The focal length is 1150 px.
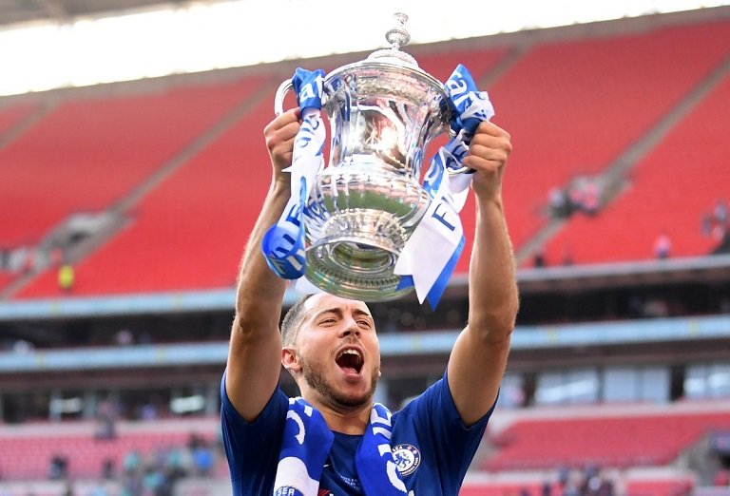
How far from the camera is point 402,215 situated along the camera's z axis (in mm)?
2344

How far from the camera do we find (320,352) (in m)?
2.63

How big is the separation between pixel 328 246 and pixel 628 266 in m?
17.0

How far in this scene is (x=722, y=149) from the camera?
20062mm

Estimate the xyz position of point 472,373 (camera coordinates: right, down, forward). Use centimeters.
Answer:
(24, 28, 258)

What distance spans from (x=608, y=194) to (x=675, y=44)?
164 inches

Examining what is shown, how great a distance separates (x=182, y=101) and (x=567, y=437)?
38.6 feet

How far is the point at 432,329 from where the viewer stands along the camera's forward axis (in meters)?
21.2

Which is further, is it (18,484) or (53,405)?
(53,405)

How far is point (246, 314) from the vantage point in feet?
7.84

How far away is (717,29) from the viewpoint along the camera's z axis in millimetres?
22516

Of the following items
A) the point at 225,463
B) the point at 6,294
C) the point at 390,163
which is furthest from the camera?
the point at 6,294

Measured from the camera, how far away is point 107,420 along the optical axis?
817 inches

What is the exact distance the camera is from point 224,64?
25531 mm

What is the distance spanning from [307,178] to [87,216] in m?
21.5

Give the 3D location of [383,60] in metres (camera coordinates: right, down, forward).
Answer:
(0.04, -0.40, 2.45)

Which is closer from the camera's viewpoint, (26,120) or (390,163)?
(390,163)

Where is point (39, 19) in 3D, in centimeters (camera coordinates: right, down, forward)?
(-737, -518, 2611)

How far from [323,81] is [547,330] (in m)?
17.6

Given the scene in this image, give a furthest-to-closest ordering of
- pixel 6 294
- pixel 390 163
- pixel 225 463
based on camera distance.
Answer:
pixel 6 294, pixel 225 463, pixel 390 163

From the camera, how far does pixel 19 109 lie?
25922 mm

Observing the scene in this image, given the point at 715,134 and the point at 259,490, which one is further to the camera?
the point at 715,134

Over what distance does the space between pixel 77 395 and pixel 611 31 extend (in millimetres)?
12933
